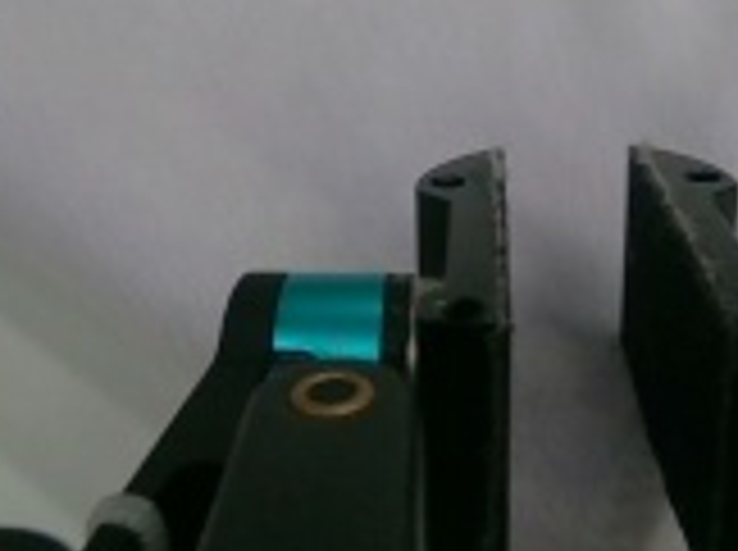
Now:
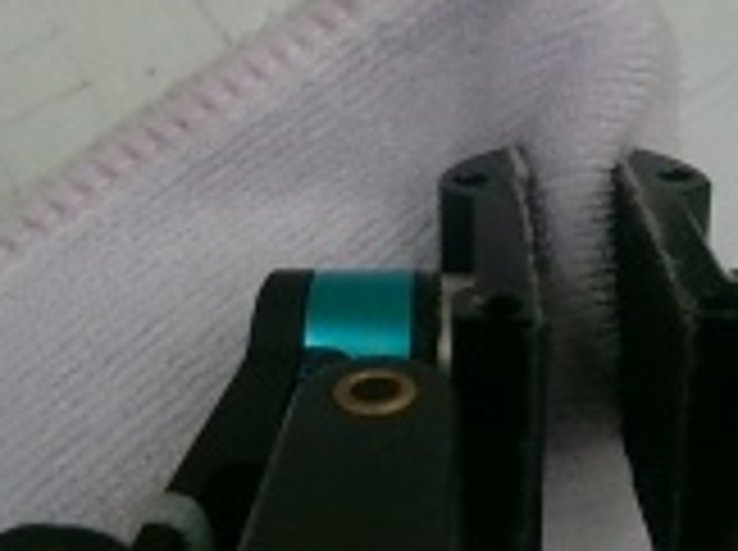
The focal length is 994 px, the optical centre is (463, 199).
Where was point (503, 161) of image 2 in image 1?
moved
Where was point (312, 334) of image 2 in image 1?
on the gripper
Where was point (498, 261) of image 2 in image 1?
on the gripper
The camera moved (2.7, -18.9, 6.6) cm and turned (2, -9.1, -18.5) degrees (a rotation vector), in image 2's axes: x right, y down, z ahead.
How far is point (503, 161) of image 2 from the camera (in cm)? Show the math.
Match in image 1: it moved, so can't triangulate
Depth ≈ 11.1 cm
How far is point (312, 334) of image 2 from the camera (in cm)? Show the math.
Match in image 1: it moves with the camera, so can't triangulate
Depth ≈ 8.3 cm
